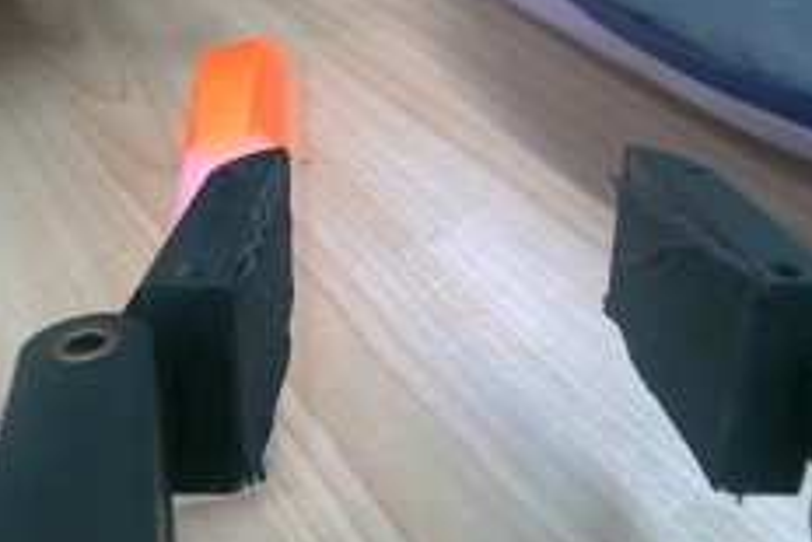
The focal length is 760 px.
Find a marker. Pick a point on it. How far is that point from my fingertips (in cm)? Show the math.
Where the fingertips would meet: at (450, 207), depth ≈ 11.2 cm
Marker: at (232, 113), depth ≈ 18.9 cm
Ahead = object depth - fingertip depth = 18.9 - 11.2 = 7.7 cm
Right of the fingertips ≈ -4.8 cm
Down from the fingertips ≈ -1.9 cm
Straight-line distance = √(ahead² + right² + down²) = √(7.7² + (-4.8)² + (-1.9)²) = 9.3 cm
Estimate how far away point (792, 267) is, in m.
0.072
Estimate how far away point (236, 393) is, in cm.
7.3
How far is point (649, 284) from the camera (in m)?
0.090
